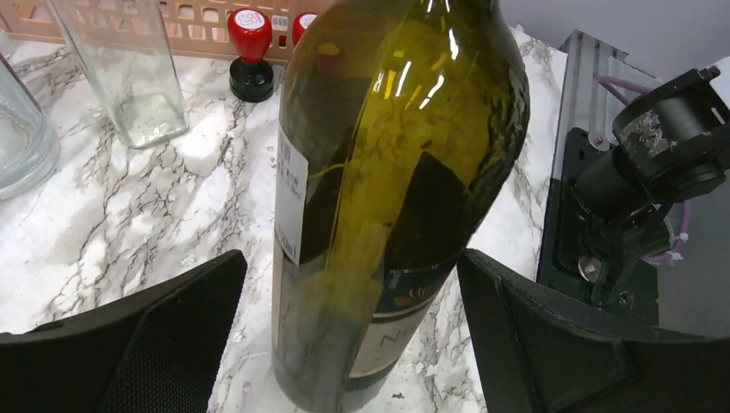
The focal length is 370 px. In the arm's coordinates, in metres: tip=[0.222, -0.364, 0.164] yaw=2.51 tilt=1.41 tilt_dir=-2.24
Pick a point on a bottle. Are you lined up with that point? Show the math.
Bottle: at (380, 197)
Where the gripper would land if it went straight down: (350, 258)
Error right in the picture ≈ -0.003 m
Error up in the picture ≈ -0.007 m (measured in the arm's xy plane; from this camera angle, the point appears above the landing spot)
Picture right, in the arm's axes = (cos(yaw), sin(yaw)) = (cos(2.51), sin(2.51)) = (-0.807, 0.590)
Picture up, in the arm's axes = (-sin(yaw), cos(yaw)) = (-0.590, -0.807)
Move = error right × picture right + error up × picture up = -0.003 × (-0.807, 0.590) + (-0.007) × (-0.590, -0.807) = (0.007, 0.004) m
Target = tip + move = (0.222, -0.364) + (0.007, 0.004) = (0.229, -0.360) m
Length of the move = √(0.007² + 0.004²) = 0.008 m
Lined up (within 0.02 m)? 0.008 < 0.02, so yes
